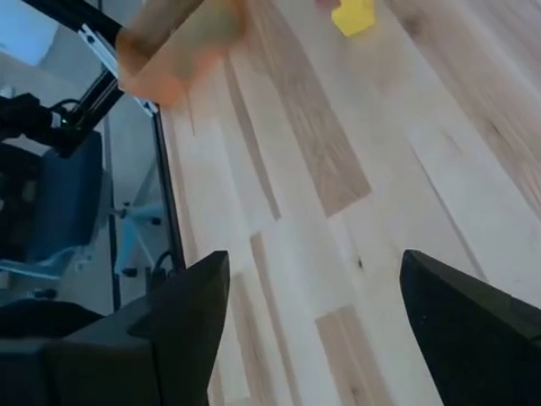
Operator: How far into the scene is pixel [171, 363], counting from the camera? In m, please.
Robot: 0.067m
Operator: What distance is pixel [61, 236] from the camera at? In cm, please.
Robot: 139.7cm
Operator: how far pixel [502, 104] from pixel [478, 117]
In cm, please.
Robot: 1.7cm
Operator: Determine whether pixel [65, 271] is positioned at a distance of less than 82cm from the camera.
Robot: No
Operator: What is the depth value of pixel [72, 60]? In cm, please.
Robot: 286.2cm
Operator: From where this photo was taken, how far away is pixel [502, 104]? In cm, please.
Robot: 24.9cm
